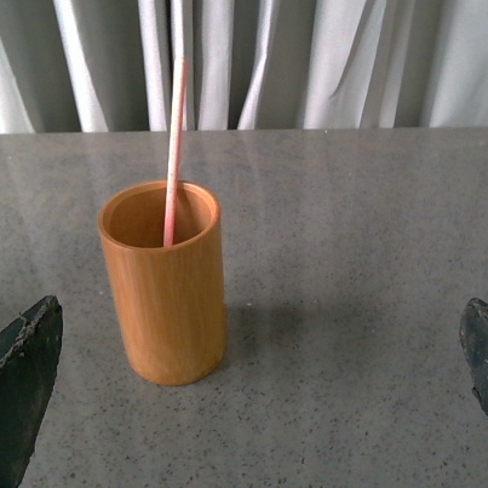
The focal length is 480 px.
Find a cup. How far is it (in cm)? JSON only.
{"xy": [166, 288], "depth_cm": 30.1}
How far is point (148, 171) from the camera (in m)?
0.621
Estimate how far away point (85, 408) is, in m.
0.342
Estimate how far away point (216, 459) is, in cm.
31.0
